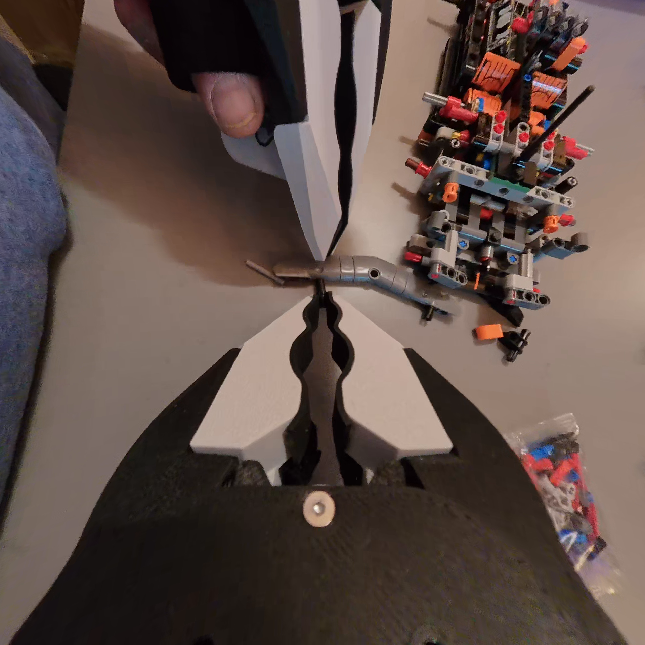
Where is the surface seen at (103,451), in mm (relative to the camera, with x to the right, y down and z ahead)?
(-101, 60, 125)

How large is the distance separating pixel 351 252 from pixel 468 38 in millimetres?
174

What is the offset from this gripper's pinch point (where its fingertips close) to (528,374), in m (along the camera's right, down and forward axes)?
(0.128, 0.047, 0.016)

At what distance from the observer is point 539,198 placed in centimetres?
16.0

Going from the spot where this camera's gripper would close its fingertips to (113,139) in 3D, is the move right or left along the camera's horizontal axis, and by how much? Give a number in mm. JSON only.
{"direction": "left", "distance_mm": 120}

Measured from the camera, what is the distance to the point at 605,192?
0.209 m

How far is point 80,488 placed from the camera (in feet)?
0.398

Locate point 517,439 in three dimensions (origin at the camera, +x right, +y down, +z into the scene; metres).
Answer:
(0.109, 0.066, 0.151)

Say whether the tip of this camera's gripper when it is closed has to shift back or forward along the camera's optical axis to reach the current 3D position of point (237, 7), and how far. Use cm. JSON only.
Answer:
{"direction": "back", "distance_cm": 7.2}

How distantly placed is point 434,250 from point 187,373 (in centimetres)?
14.7

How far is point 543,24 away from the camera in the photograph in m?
0.154

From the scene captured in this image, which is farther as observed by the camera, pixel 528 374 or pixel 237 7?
pixel 528 374

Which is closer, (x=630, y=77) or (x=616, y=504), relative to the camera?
(x=616, y=504)

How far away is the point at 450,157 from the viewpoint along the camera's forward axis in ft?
0.548

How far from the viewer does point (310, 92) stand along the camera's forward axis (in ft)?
0.296

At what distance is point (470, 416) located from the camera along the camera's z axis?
7.2 cm

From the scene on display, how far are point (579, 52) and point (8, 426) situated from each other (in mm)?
351

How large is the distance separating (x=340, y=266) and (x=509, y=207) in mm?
121

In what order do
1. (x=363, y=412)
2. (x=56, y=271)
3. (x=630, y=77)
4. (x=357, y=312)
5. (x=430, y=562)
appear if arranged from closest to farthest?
(x=430, y=562)
(x=363, y=412)
(x=357, y=312)
(x=56, y=271)
(x=630, y=77)

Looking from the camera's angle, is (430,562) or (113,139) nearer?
(430,562)

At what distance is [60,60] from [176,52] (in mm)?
640

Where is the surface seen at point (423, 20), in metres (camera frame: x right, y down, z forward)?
(0.080, -0.238, 0.214)

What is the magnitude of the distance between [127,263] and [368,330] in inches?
5.18

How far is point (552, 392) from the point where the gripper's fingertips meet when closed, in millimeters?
155

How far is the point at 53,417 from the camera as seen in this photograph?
12.5 centimetres

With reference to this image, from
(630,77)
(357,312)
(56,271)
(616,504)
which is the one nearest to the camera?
(357,312)

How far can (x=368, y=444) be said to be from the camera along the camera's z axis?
0.068 metres
